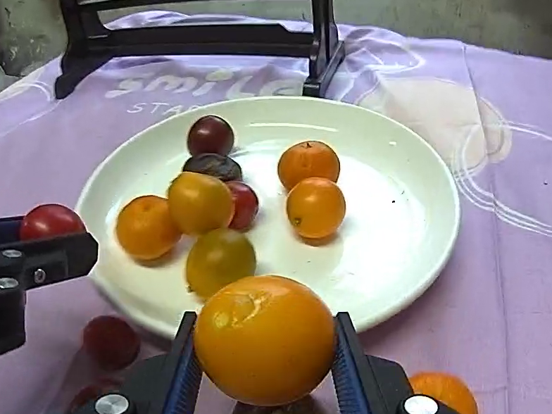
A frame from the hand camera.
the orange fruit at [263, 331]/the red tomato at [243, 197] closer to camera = The orange fruit
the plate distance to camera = 11 in
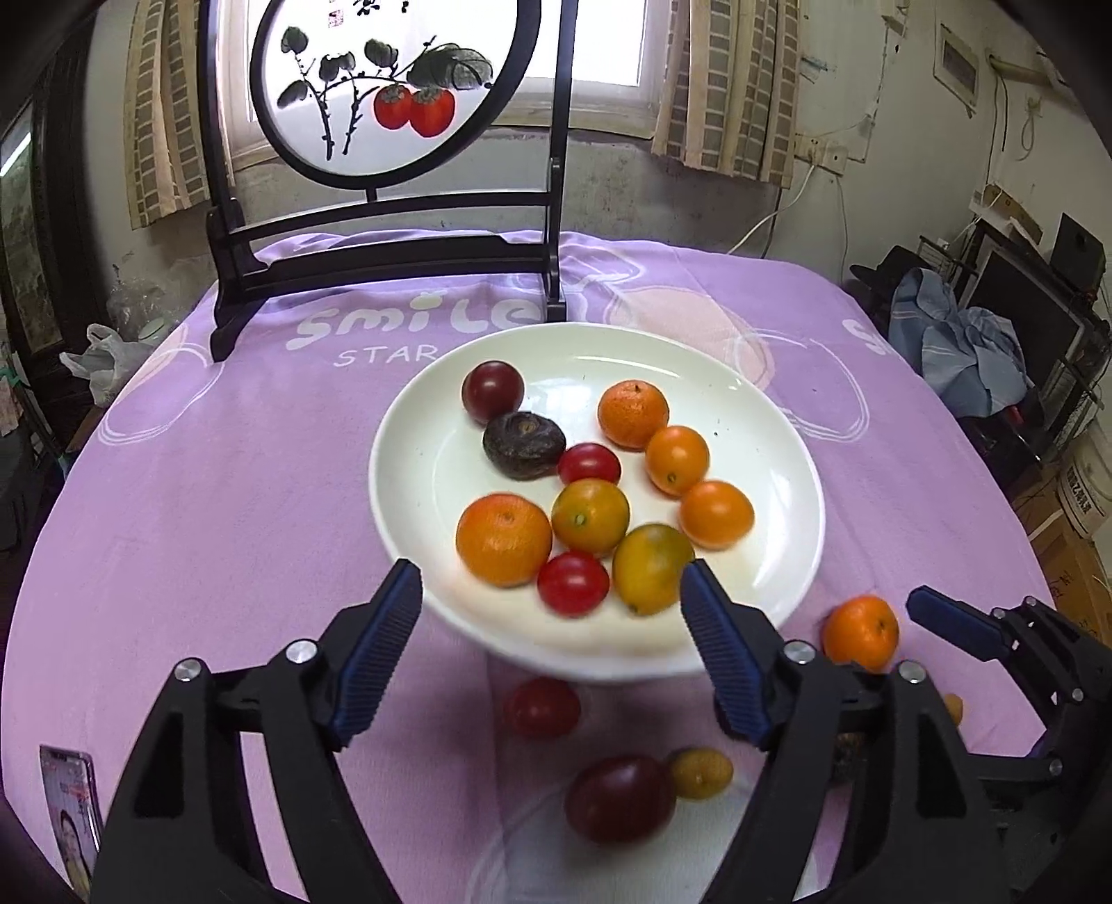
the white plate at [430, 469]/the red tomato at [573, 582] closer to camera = The red tomato
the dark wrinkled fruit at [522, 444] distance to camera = 9 in
